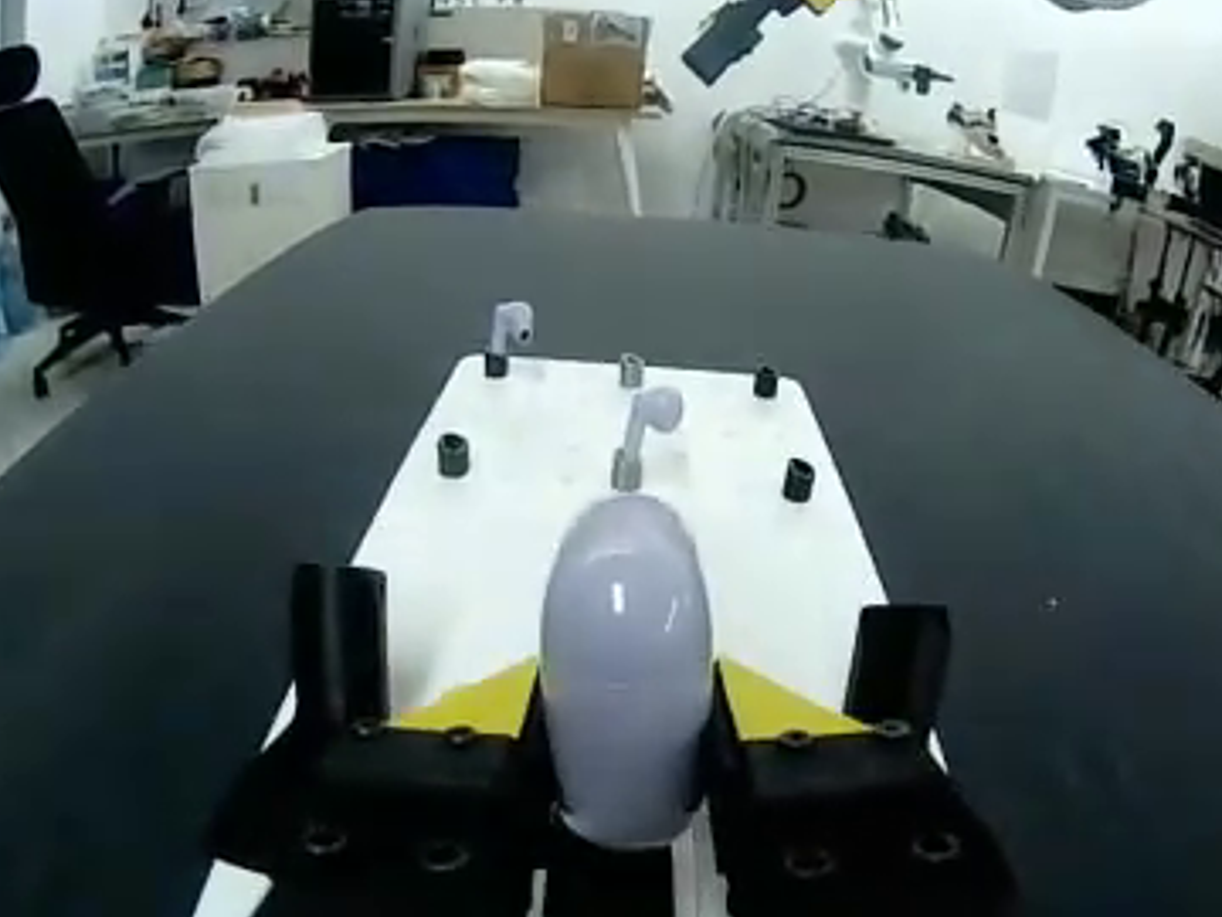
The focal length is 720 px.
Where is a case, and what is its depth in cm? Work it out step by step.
Pixel: (629, 606)
Endpoints: (541, 670), (711, 670)
Size in the image = 711 - 541 = 170 px
Actual size ≈ 2.4 cm
Depth = focal length · actual size / size in the image = 720 · 2.4 / 170 = 10.2 cm
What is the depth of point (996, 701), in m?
0.172
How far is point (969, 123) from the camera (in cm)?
229.0
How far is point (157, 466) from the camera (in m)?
0.239
